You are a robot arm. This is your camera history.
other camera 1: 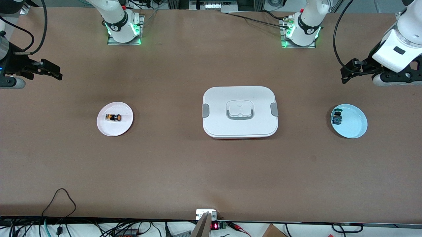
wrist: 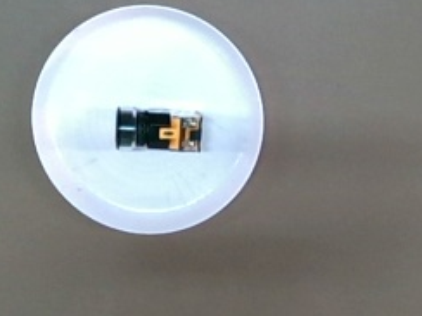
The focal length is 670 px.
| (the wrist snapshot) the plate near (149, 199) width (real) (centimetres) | 18.5 |
